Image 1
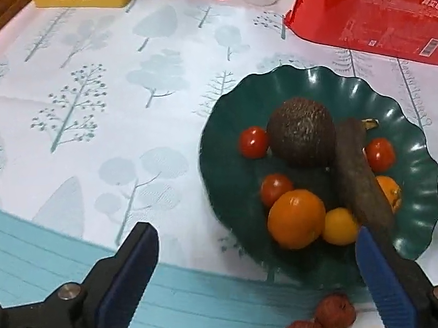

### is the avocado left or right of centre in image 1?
right

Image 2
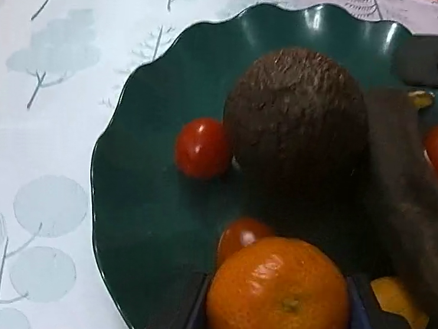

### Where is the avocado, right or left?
right

